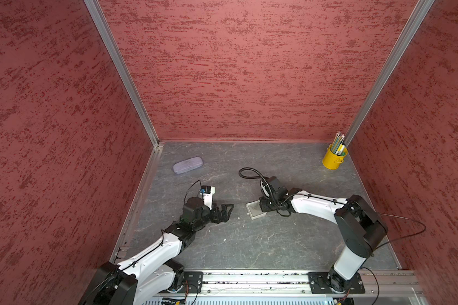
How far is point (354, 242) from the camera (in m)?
0.488
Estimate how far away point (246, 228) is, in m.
0.897
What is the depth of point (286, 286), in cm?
75.4
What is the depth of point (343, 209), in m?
0.496
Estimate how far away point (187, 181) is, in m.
1.051
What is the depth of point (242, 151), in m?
1.190
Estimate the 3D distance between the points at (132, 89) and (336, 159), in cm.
108.6
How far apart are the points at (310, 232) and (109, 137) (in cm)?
96.4
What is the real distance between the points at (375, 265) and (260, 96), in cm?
90.3
